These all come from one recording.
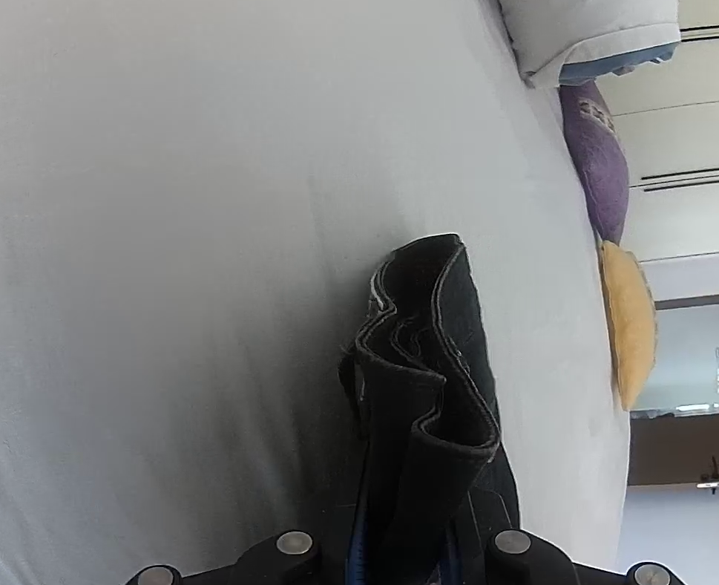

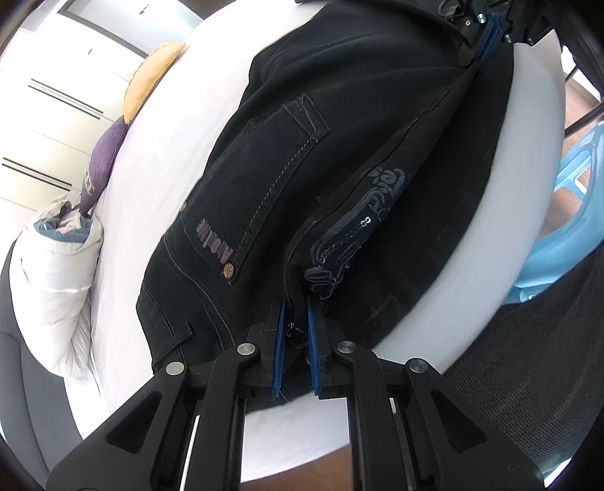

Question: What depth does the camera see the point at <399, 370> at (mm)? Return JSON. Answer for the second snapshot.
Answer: {"result_mm": 70}

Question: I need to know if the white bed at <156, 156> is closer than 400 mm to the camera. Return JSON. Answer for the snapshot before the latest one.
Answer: {"result": true}

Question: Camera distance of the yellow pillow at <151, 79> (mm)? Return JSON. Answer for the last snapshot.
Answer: {"result_mm": 725}

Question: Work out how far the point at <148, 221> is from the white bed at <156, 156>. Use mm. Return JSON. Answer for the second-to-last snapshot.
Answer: {"result_mm": 25}

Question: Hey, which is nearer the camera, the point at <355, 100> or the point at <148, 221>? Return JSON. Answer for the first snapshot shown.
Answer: {"result": "point at <148, 221>"}

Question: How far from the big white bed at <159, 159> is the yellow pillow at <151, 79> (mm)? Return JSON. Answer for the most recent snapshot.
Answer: {"result_mm": 778}

